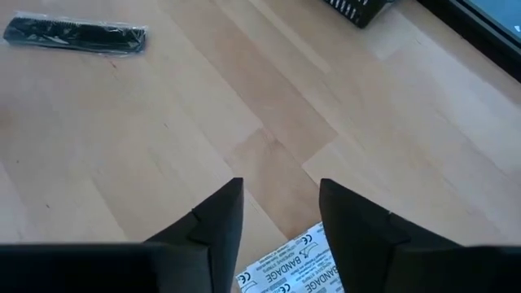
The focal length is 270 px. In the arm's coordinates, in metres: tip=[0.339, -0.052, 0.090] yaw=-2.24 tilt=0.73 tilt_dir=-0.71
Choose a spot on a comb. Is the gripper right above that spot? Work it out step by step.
Comb: at (33, 29)
Where the gripper would land: (267, 217)
Error right in the picture ≈ -0.223 m
Error up in the picture ≈ 0.169 m
Picture right, in the arm's axes = (cos(yaw), sin(yaw)) = (cos(-2.24), sin(-2.24)) = (-0.620, -0.784)
Picture up, in the arm's axes = (-sin(yaw), cos(yaw)) = (0.784, -0.620)
Move = error right × picture right + error up × picture up = -0.223 × (-0.620, -0.784) + 0.169 × (0.784, -0.620) = (0.271, 0.070) m
Target = tip + move = (0.339, -0.052) + (0.271, 0.070) = (0.610, 0.018) m
Distance to move = √(0.271² + 0.070²) = 0.280 m
Lined up (within 0.02 m)? 0.280 ≥ 0.02, so no
